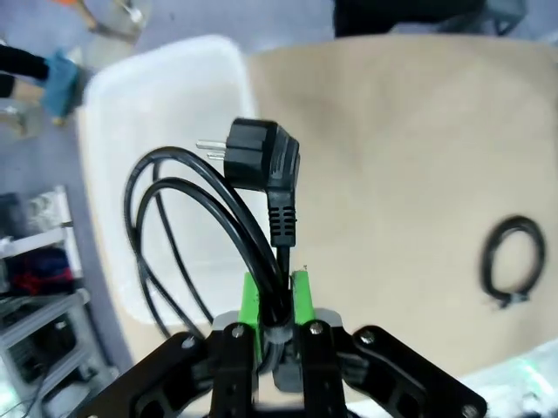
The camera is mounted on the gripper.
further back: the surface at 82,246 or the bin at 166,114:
the surface at 82,246
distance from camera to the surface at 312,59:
42.1 centimeters
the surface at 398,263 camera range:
45.1 centimeters
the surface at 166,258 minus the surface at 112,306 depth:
-102.5 centimeters
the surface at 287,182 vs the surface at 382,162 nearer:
the surface at 287,182
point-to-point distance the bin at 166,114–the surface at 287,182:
37.3 centimeters
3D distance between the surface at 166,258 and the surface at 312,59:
37.1 centimeters
